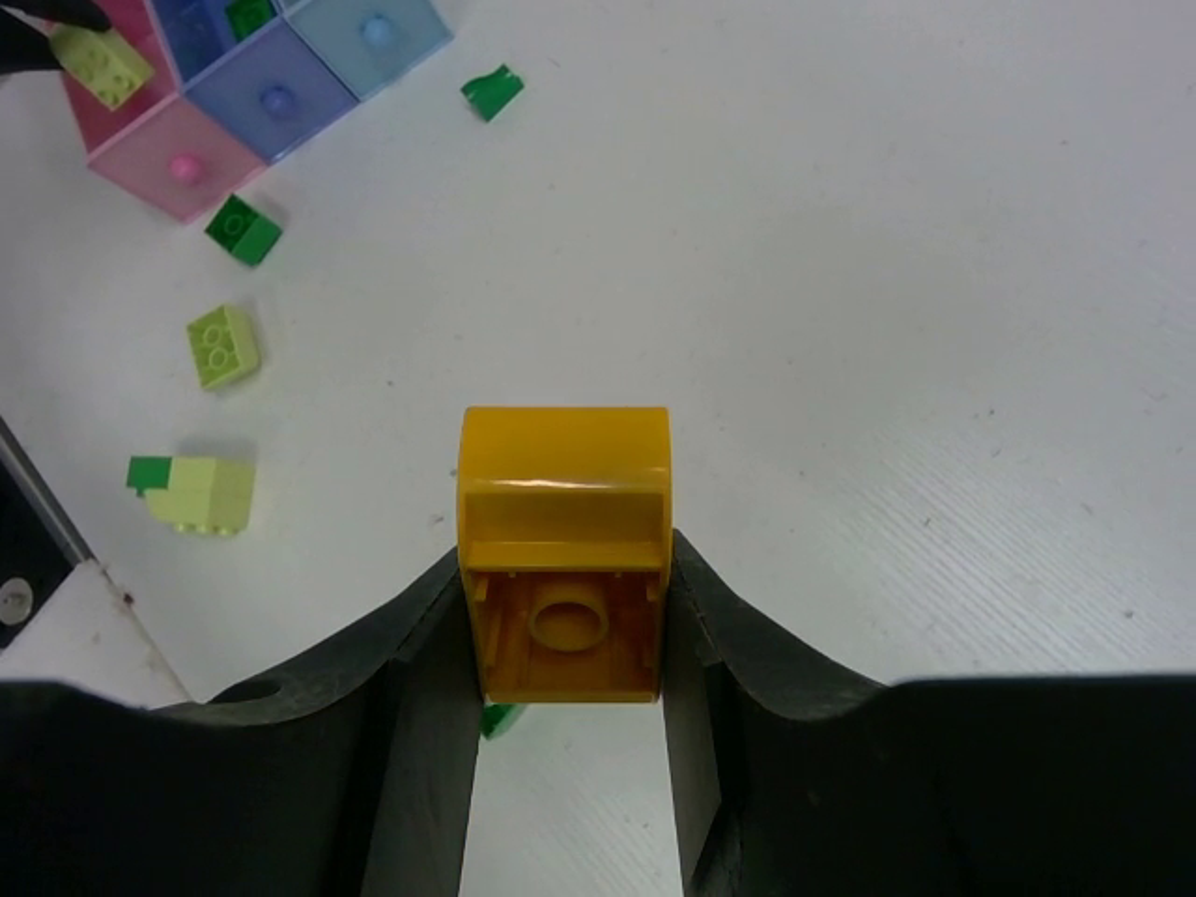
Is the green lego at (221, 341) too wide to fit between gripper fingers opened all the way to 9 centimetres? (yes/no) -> no
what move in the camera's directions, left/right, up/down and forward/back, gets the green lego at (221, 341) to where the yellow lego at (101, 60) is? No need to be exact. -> 6 centimetres to the left / 16 centimetres up / 2 centimetres back
